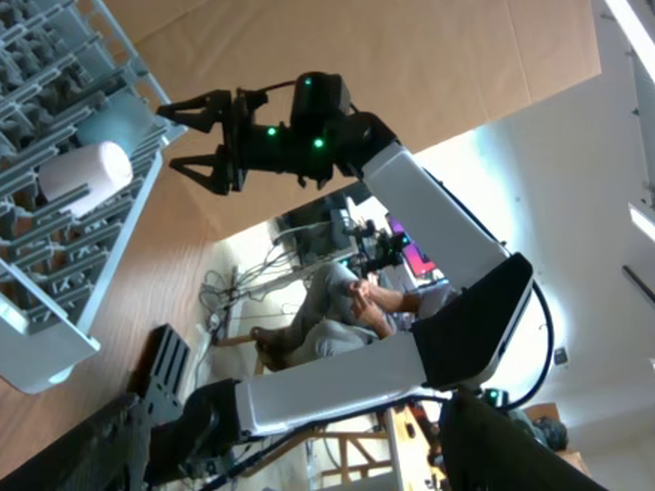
The camera sees pixel x=608, y=235 at a depth of 392 cm.
From where the picture was taken, pixel x=161, y=76 is about 83 cm away.
From the camera's viewpoint, the farther of pixel x=348, y=35 and pixel x=576, y=343 is pixel x=576, y=343.
Pixel x=578, y=124 is more remote from the camera than pixel x=339, y=282 by 131 cm.
The range from the camera to pixel x=76, y=203 is 53 cm.
